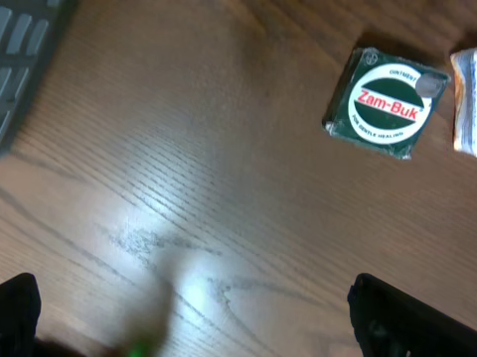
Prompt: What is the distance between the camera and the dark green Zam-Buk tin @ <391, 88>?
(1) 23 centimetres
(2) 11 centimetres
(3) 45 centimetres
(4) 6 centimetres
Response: 1

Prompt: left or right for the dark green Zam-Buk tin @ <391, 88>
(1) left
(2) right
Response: 2

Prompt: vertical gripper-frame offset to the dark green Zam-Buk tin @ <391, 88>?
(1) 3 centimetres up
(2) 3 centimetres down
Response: 1

